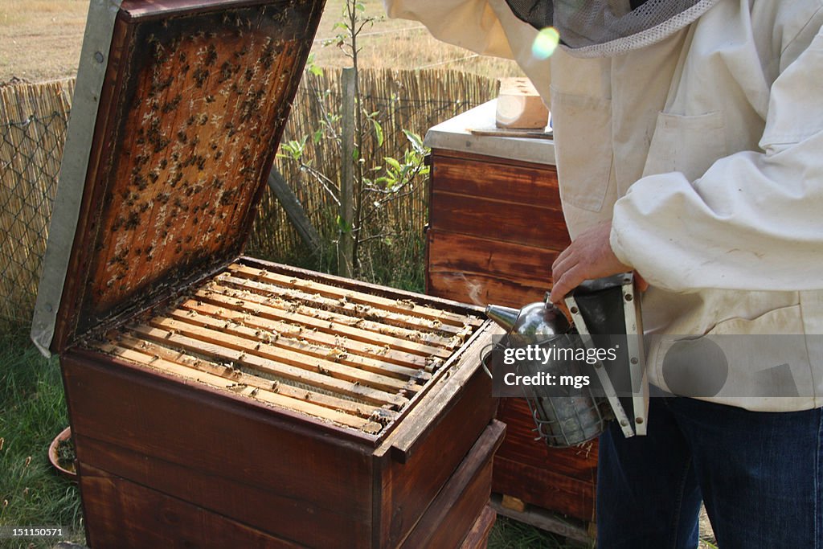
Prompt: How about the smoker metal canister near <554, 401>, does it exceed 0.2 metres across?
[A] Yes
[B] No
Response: B

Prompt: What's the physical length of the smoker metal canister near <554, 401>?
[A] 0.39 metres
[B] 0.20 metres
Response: B

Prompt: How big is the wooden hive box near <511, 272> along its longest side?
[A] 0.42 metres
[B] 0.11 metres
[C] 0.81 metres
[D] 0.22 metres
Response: C

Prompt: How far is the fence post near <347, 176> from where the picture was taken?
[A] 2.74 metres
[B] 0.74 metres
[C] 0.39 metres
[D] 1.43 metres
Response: A

